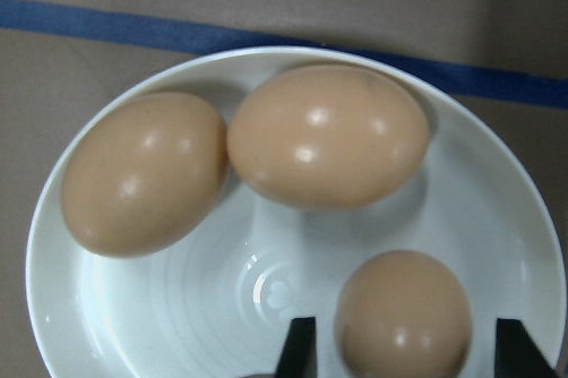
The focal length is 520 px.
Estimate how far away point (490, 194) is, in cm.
18.3
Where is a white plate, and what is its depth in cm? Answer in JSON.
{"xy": [216, 302], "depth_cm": 20.4}
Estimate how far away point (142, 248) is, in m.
0.16
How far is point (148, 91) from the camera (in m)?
0.17
